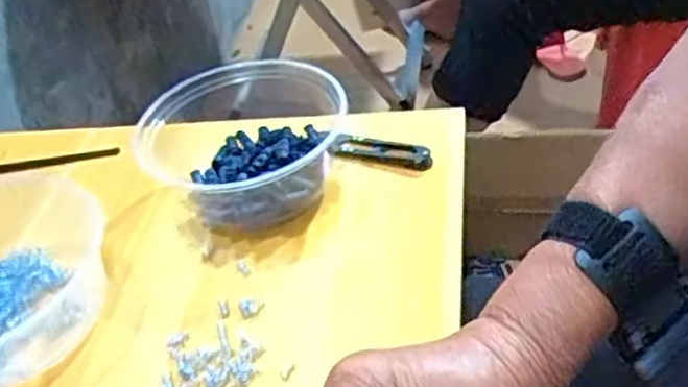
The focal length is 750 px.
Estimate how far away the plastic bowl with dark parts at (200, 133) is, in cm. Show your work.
Edge pixels: (134, 129), (341, 129)
Physical span across the line of sight: about 14.0 cm
Span in the image = 341 - 134 = 207 px
Depth = focal length * physical span / span in the image = 750 * 14.0 / 207 = 50.7 cm
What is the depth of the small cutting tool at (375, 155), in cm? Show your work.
Edge pixels: (331, 143), (433, 160)
Physical span across the line of sight: about 7.3 cm
Span in the image = sqrt((433 - 331)^2 + (160 - 143)^2) = 103 px
Depth = focal length * physical span / span in the image = 750 * 7.3 / 103 = 53.2 cm
